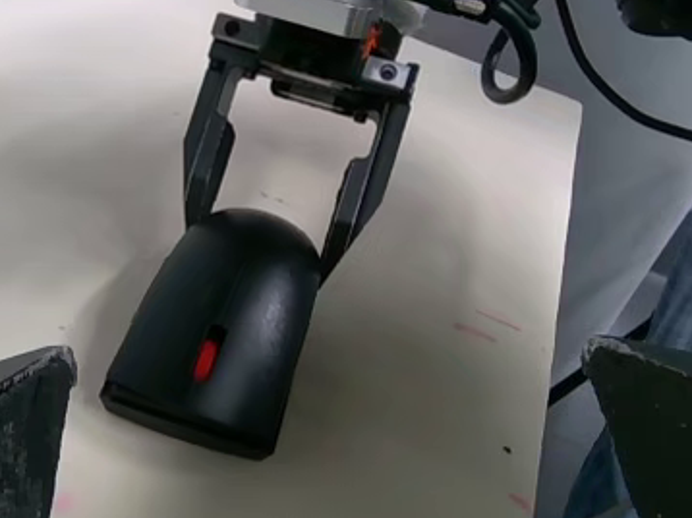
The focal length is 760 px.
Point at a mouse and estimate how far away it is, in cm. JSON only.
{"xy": [201, 374], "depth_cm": 22.3}
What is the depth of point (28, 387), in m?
0.085
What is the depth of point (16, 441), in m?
0.080
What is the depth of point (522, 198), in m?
0.454
